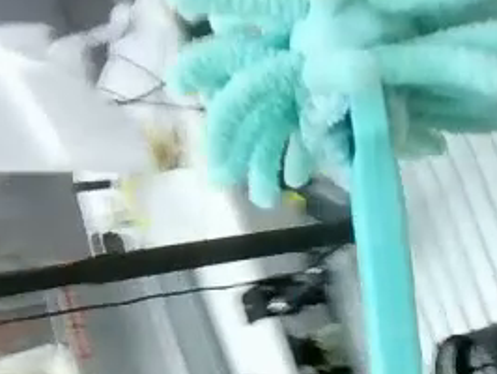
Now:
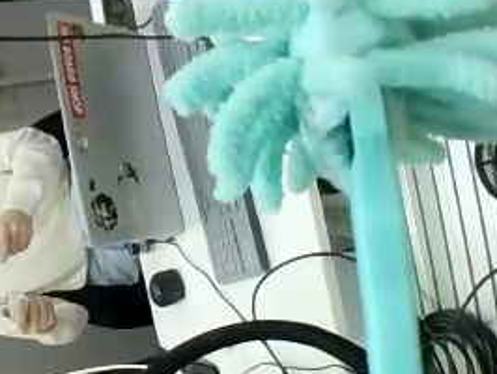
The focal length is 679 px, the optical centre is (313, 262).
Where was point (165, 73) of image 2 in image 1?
[166, 306]
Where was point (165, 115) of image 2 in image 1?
[170, 345]
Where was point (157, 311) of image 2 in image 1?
out of view
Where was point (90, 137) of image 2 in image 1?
out of view
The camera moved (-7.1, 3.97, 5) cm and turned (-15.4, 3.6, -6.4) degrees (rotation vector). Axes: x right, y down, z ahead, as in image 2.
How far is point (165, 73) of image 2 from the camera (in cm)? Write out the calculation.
Match in image 1: (166, 306)
Lens distortion: too large to triangulate
Estimated depth ≈ 98.7 cm
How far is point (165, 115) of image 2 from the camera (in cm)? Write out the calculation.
Match in image 1: (170, 345)
Lens distortion: too large to triangulate
Estimated depth ≈ 101.1 cm
